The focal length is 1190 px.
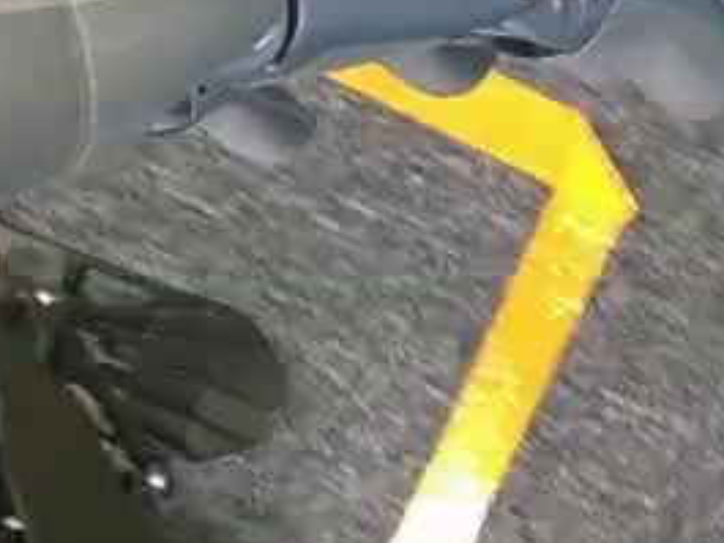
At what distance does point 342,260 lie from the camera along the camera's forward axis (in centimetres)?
57.9

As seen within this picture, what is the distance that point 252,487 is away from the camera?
23.82 inches

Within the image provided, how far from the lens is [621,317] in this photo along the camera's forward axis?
56.4cm

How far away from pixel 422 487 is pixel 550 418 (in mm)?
74

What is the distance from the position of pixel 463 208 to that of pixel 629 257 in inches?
3.25

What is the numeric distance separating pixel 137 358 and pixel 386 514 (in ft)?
0.477

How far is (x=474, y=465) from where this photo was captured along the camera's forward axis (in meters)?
0.586

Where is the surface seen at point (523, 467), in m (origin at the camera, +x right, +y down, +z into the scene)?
(0.081, 0.099, 0.583)

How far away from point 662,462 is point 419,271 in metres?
0.153

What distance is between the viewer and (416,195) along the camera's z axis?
0.569 meters

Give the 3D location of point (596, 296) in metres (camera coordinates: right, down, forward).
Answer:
(0.113, 0.012, 0.564)

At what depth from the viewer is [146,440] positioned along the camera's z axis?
587 millimetres

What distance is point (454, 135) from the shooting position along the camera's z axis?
1.835 ft

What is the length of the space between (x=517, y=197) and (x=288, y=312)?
125mm

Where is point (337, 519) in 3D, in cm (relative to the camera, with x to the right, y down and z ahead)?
(-1.2, 12.7, 60.2)

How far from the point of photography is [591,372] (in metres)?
0.571

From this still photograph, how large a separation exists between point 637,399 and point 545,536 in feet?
0.279

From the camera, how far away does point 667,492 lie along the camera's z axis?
1.889ft
